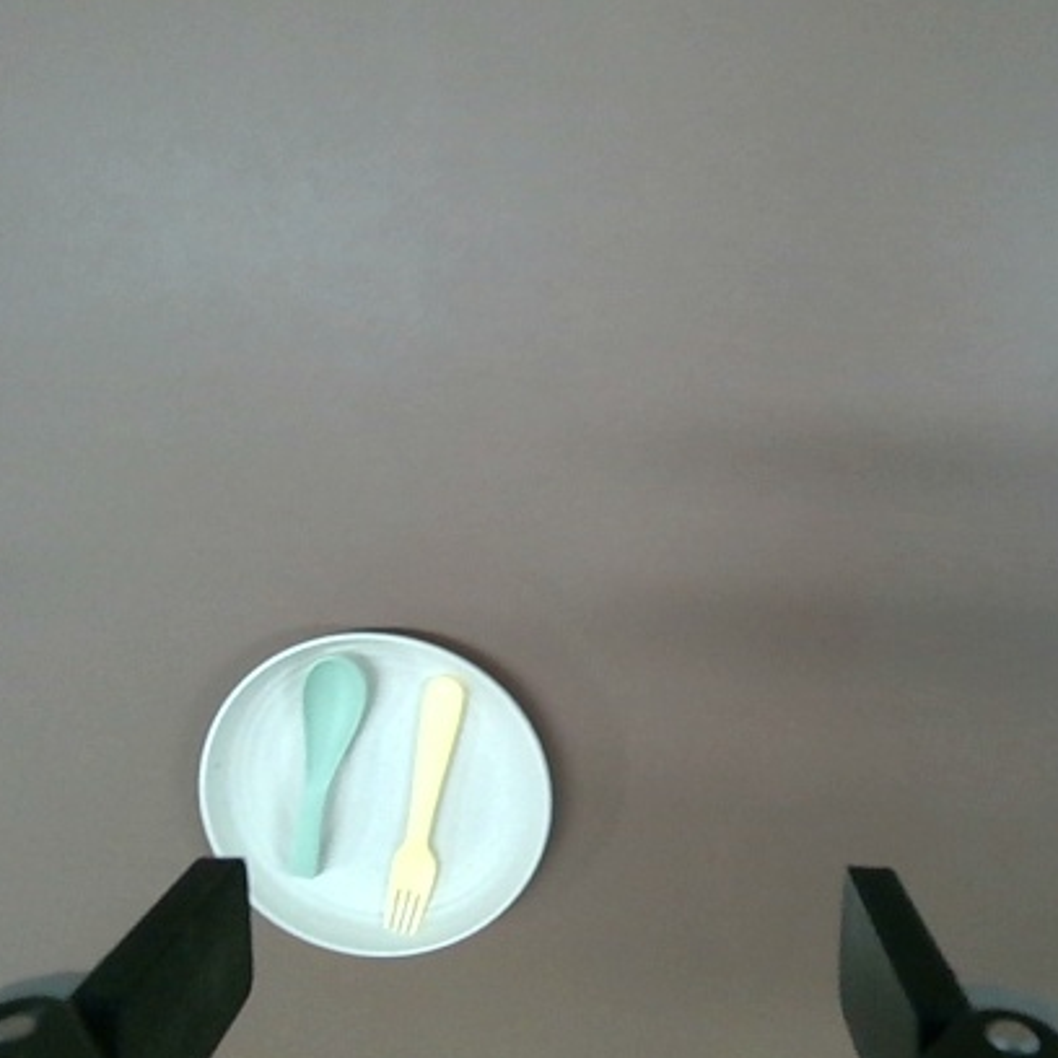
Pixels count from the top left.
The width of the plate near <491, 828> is 201 millimeters.
